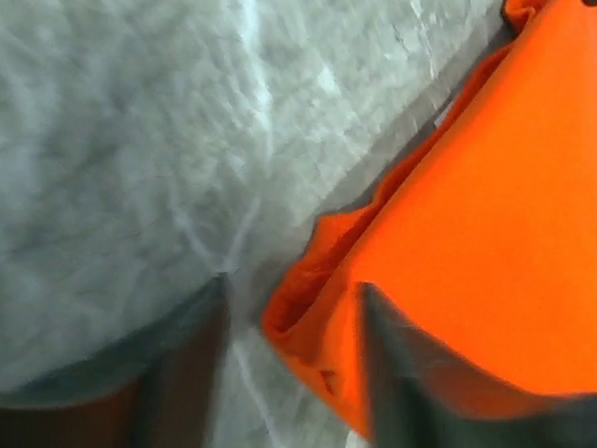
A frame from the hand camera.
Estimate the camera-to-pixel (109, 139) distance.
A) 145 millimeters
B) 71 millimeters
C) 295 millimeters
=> A
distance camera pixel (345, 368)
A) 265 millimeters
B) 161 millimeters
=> B
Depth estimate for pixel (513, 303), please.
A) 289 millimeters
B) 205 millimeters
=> B
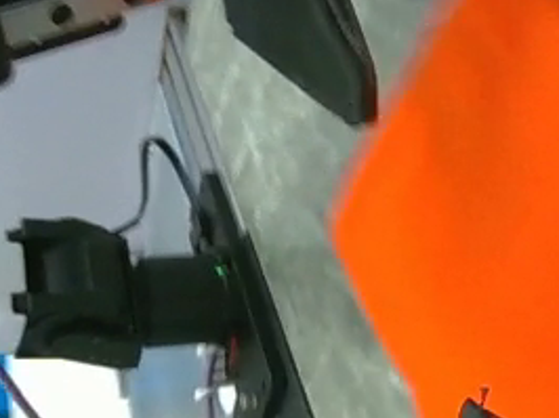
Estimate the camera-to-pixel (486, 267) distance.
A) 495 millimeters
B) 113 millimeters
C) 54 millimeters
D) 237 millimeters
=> D
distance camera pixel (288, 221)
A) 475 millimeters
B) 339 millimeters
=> A
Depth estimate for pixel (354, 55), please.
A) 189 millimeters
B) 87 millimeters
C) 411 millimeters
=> A
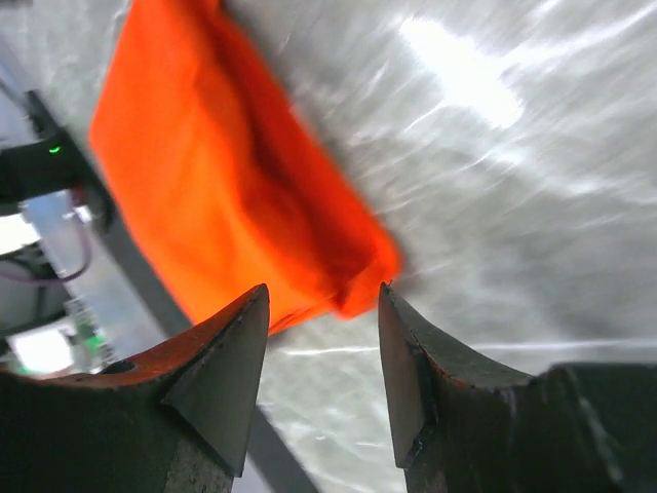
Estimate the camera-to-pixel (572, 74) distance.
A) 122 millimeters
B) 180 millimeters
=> A
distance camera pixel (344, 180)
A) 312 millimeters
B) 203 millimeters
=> B
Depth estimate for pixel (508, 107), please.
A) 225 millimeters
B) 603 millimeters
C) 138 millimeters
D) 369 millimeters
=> C
